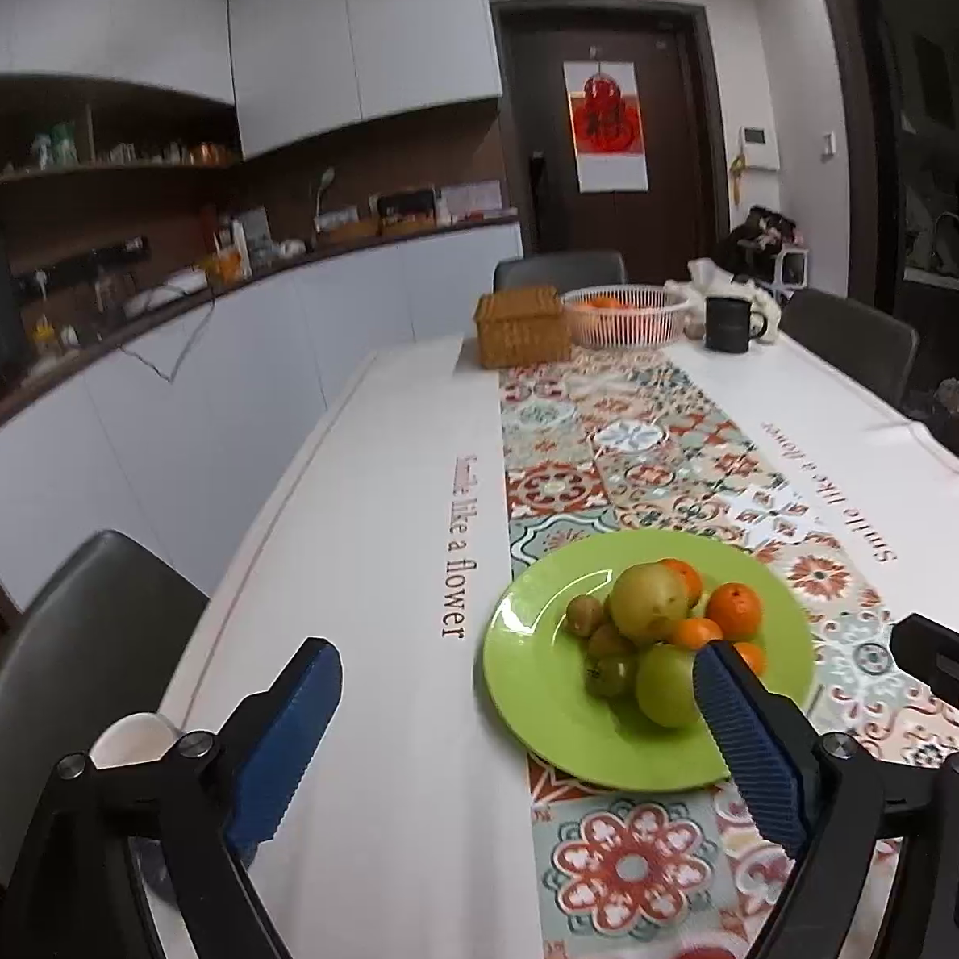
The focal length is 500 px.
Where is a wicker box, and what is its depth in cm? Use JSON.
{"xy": [520, 324], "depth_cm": 79.2}
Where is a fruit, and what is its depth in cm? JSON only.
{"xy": [735, 608], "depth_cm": 29.6}
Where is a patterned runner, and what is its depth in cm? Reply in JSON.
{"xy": [659, 892], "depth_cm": 18.8}
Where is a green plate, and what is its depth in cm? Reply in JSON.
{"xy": [605, 743], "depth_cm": 25.6}
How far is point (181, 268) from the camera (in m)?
1.442
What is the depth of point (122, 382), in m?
0.775
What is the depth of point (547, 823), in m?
0.231
